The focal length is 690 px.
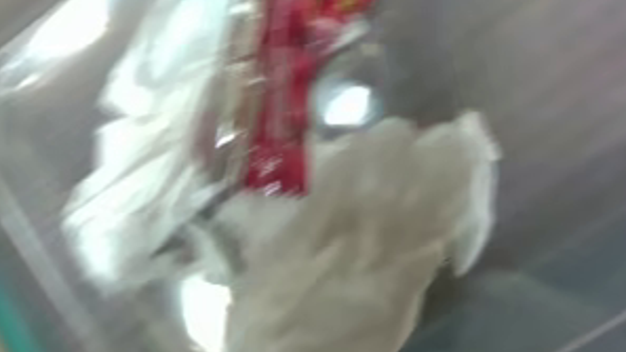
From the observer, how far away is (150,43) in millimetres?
245

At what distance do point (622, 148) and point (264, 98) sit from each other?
0.13 m

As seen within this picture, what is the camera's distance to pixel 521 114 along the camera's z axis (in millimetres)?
258

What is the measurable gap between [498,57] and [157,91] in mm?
121

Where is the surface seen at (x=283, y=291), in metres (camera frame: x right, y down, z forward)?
(-0.011, 0.038, 0.228)

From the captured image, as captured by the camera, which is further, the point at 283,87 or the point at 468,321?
the point at 468,321

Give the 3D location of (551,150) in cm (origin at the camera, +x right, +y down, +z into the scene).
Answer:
(8.1, -0.9, 25.9)

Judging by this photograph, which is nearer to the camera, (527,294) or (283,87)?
(283,87)

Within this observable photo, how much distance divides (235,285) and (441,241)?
7.0 cm

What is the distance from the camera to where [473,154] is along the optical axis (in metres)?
0.23

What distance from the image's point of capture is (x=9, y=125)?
250 millimetres

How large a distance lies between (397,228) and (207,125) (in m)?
0.07

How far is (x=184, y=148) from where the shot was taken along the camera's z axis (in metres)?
0.24

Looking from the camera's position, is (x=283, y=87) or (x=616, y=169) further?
(x=616, y=169)

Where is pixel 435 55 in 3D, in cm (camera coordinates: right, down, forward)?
(4.2, -4.3, 25.6)

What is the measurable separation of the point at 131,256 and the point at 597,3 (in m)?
0.19

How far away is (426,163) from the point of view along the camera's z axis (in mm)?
232

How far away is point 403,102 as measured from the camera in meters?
0.26

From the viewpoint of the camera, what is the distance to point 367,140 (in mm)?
238

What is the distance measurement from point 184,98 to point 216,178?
0.102ft

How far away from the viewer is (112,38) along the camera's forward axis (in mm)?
249
